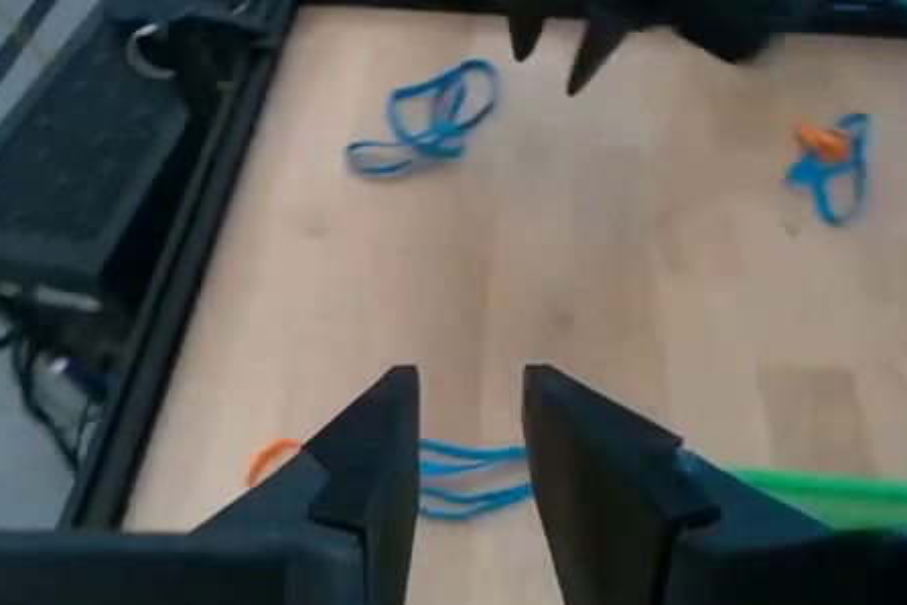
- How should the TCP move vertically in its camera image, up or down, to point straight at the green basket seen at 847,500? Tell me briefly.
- Go down.
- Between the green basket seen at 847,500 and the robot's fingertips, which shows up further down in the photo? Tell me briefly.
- In the photo, the green basket seen at 847,500 appears further down.
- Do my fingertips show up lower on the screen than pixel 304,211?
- Yes.
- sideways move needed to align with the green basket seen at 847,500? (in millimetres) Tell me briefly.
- About 155 mm right, I think.
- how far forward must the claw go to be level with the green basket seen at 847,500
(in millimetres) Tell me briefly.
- 113 mm from the fingertips.
